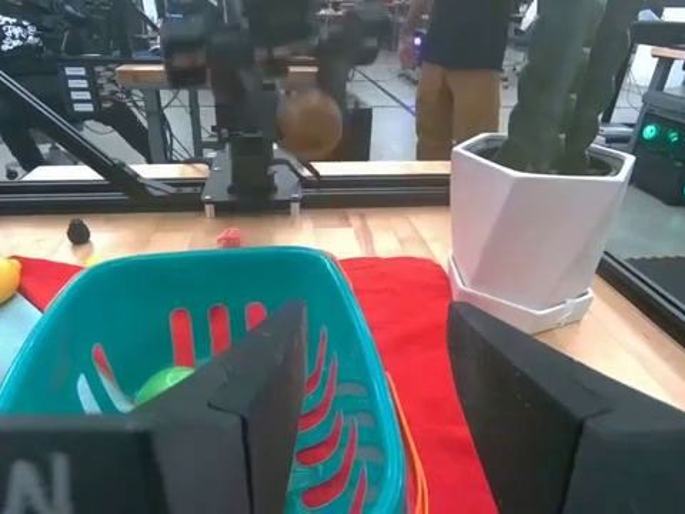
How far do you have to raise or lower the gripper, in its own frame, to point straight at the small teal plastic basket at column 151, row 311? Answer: Down by 9.5 cm.
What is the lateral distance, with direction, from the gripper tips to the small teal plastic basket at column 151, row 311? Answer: Left by 13.4 cm.
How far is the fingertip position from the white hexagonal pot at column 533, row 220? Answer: 28.2 cm.
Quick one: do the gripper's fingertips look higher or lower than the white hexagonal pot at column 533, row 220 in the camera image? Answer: Lower.
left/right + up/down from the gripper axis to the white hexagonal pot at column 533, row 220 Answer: Right by 14.2 cm, down by 4.3 cm.
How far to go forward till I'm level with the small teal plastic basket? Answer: 19.1 cm.
